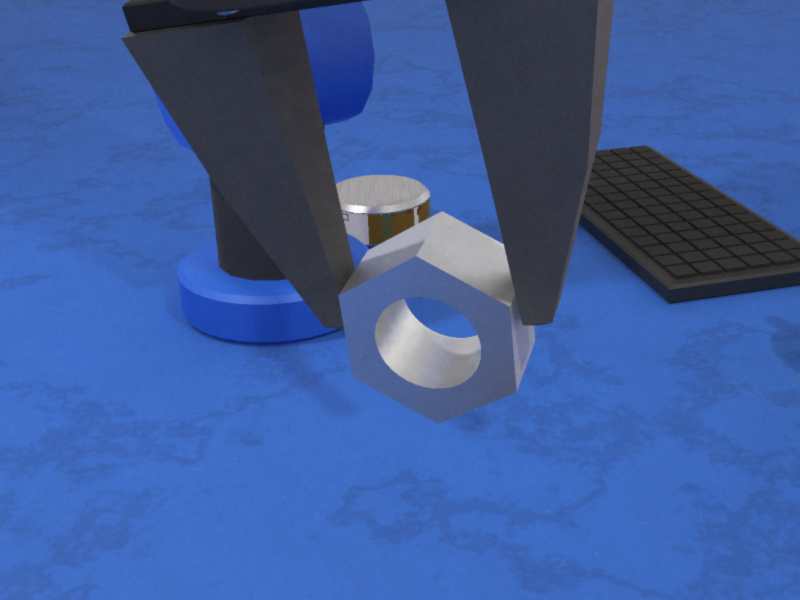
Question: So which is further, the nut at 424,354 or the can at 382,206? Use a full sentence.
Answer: Looking at the nut at 424,354 and the can at 382,206, the one further back is the can.

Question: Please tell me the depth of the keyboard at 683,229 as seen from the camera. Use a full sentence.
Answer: Relative to the camera, the keyboard at 683,229 sits at a depth of 32.5 inches.

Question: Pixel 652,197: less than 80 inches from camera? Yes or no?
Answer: yes

